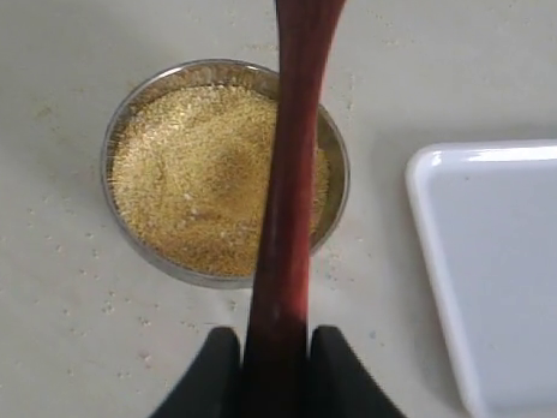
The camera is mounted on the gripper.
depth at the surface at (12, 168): 378 mm
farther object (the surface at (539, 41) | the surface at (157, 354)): the surface at (539, 41)
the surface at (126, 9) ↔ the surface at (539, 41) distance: 334 mm
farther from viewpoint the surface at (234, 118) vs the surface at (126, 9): the surface at (126, 9)
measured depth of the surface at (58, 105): 401 mm
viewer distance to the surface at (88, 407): 327 mm
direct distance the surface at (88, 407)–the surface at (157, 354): 46 mm
